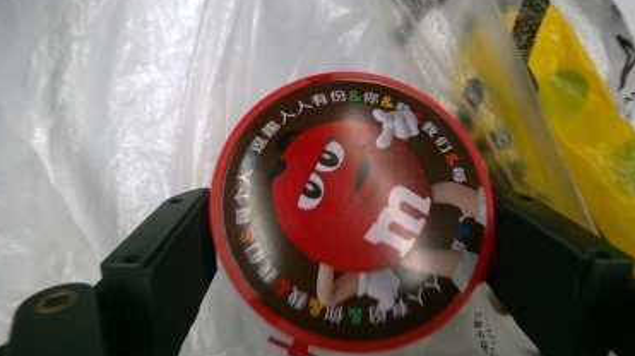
How wide is the round red candy tin, for grasping purposes (metres)?
Answer: Somewhere near 0.055 metres.
Say the depth of the yellow printed packet. Give it in metres.
Answer: Roughly 0.089 metres from the viewpoint.
